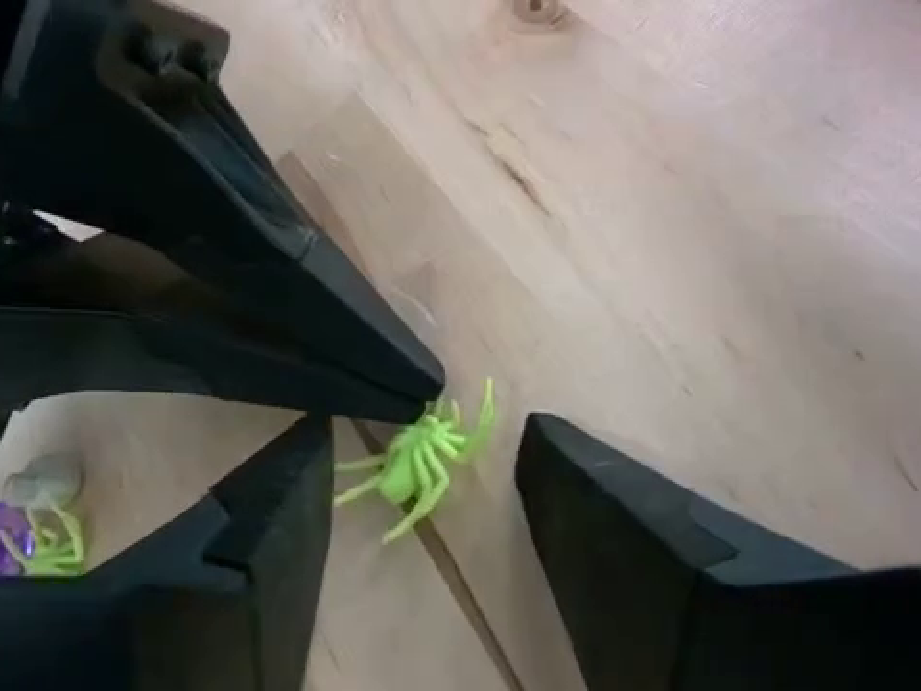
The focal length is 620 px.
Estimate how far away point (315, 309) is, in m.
0.10
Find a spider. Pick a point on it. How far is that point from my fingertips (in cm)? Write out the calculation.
Where the fingertips would meet: at (444, 447), depth ≈ 10.9 cm
Spider: at (411, 478), depth ≈ 11.1 cm
Ahead = object depth - fingertip depth = 11.1 - 10.9 = 0.2 cm
Right of the fingertips ≈ -0.6 cm
Down from the fingertips ≈ 0.6 cm
Total distance = sqrt(ahead^2 + right^2 + down^2) = sqrt(0.2^2 + (-0.6)^2 + 0.6^2) = 0.9 cm
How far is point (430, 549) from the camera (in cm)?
11.0
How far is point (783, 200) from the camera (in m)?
0.10
